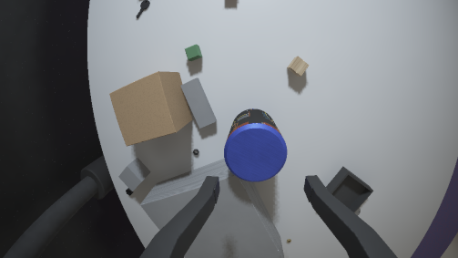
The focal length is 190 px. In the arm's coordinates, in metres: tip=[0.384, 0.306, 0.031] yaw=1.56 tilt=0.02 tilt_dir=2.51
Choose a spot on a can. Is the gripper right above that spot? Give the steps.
Can: pixel (255, 147)
Where the gripper would land: (259, 158)
Offset right in the picture: about -0.005 m
Offset up in the picture: about 0.013 m
Picture right, in the arm's axes = (cos(yaw), sin(yaw)) = (cos(1.56), sin(1.56)) = (0.011, 1.000)
Picture up, in the arm's axes = (-sin(yaw), cos(yaw)) = (-1.000, 0.011)
Move = offset right * picture right + offset up * picture up = -0.005 * (0.011, 1.000) + 0.013 * (-1.000, 0.011) = (-0.013, -0.005) m
New position = tip + move = (0.384, 0.306) + (-0.013, -0.005) = (0.371, 0.301) m
Distance to move = sqrt((-0.013)^2 + (-0.005)^2) = 0.014 m
Lined up (within 0.02 m)? 0.014 < 0.02, so yes
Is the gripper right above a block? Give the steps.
Block: pixel (198, 103)
Where the gripper would land: (259, 158)
Offset right in the picture: about -0.092 m
Offset up in the picture: about 0.051 m
Picture right, in the arm's axes = (cos(yaw), sin(yaw)) = (cos(1.56), sin(1.56)) = (0.011, 1.000)
Picture up, in the arm's axes = (-sin(yaw), cos(yaw)) = (-1.000, 0.011)
Move = offset right * picture right + offset up * picture up = -0.092 * (0.011, 1.000) + 0.051 * (-1.000, 0.011) = (-0.052, -0.091) m
New position = tip + move = (0.384, 0.306) + (-0.052, -0.091) = (0.332, 0.215) m
Distance to move = sqrt((-0.052)^2 + (-0.091)^2) = 0.105 m
Lined up (within 0.02 m)? 0.105 >= 0.02, so no
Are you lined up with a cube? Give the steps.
Cube: pixel (134, 174)
Where the gripper would land: (259, 158)
Offset right in the picture: about -0.226 m
Offset up in the picture: about -0.071 m
Picture right, in the arm's axes = (cos(yaw), sin(yaw)) = (cos(1.56), sin(1.56)) = (0.011, 1.000)
Picture up, in the arm's axes = (-sin(yaw), cos(yaw)) = (-1.000, 0.011)
Move = offset right * picture right + offset up * picture up = -0.226 * (0.011, 1.000) + (-0.071) * (-1.000, 0.011) = (0.069, -0.227) m
New position = tip + move = (0.384, 0.306) + (0.069, -0.227) = (0.453, 0.079) m
Distance to move = sqrt(0.069^2 + (-0.227)^2) = 0.237 m
Lined up (within 0.02 m)? 0.237 >= 0.02, so no
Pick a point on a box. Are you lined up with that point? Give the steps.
Box: pixel (227, 226)
Where the gripper would land: (259, 158)
Offset right in the picture: about -0.048 m
Offset up in the picture: about -0.142 m
Picture right, in the arm's axes = (cos(yaw), sin(yaw)) = (cos(1.56), sin(1.56)) = (0.011, 1.000)
Picture up, in the arm's axes = (-sin(yaw), cos(yaw)) = (-1.000, 0.011)
Move = offset right * picture right + offset up * picture up = -0.048 * (0.011, 1.000) + (-0.142) * (-1.000, 0.011) = (0.141, -0.050) m
New position = tip + move = (0.384, 0.306) + (0.141, -0.050) = (0.525, 0.256) m
Distance to move = sqrt(0.141^2 + (-0.050)^2) = 0.150 m
Lined up (within 0.02 m)? 0.150 >= 0.02, so no
